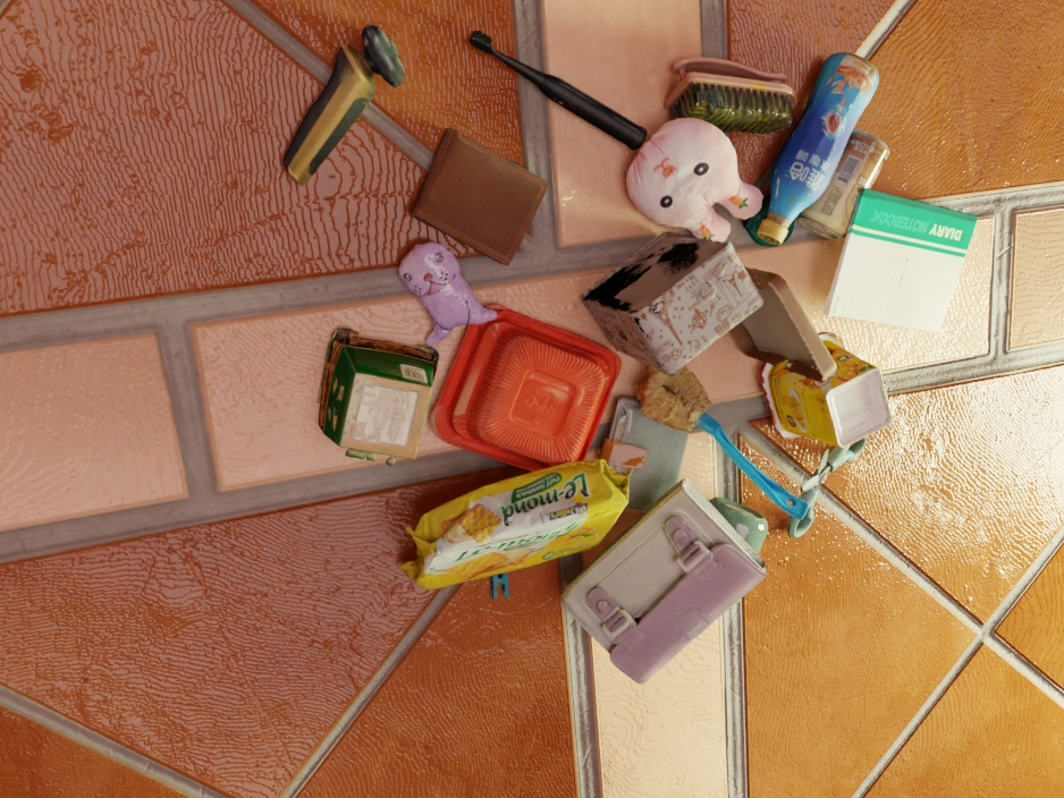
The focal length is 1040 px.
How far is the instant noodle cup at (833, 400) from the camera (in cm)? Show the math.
Opposite edges: (762, 388), (884, 389)
True size parallel to the image plane ≈ 14.3 cm
Size in the image = √((884 - 762)² + (389 - 388)²) = 122 px
Distance = focal length · true size / size in the image = 1040 · 14.3 / 122 = 121.9 cm
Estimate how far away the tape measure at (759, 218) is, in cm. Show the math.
Opposite edges: (761, 208), (790, 237)
True size parallel to the image plane ≈ 4.8 cm
Size in the image = √((790 - 761)² + (237 - 208)²) = 41 px
Distance = focal length · true size / size in the image = 1040 · 4.8 / 41 = 121.8 cm
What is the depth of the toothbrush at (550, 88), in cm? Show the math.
Opposite edges: (470, 36), (644, 142)
True size parallel to the image plane ≈ 21.2 cm
Size in the image = √((644 - 470)² + (142 - 36)²) = 204 px
Distance = focal length · true size / size in the image = 1040 · 21.2 / 204 = 108.1 cm
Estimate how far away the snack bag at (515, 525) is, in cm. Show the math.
Opposite edges: (402, 567), (628, 501)
True size parallel to the image plane ≈ 25.6 cm
Size in the image = √((628 - 402)² + (567 - 501)²) = 235 px
Distance = focal length · true size / size in the image = 1040 · 25.6 / 235 = 113.3 cm
